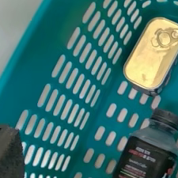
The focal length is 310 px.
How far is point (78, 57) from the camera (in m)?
0.353
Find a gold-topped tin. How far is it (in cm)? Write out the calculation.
Pixel: (155, 55)
Opposite edges: (137, 87), (171, 21)
Apparent size = sqrt((171 - 137)^2 + (87 - 21)^2) = 74 px
Physical size: about 10.3 cm
Depth = focal length * physical size / apparent size = 310 * 10.3 / 74 = 43.1 cm
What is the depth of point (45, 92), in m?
0.320
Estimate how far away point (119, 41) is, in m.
0.429
